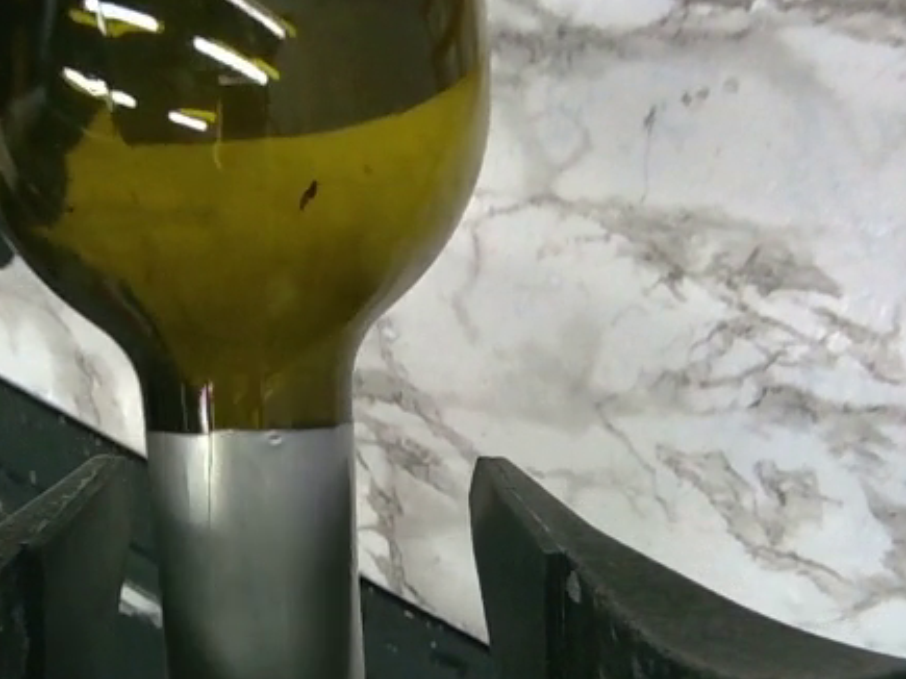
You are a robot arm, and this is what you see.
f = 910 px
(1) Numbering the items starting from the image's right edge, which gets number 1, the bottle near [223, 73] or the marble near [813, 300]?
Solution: the marble
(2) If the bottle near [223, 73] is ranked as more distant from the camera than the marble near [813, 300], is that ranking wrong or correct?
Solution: wrong
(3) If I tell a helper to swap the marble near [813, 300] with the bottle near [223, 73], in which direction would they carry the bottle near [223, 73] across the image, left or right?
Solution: right
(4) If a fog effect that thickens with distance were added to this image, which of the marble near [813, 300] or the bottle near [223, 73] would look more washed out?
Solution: the marble
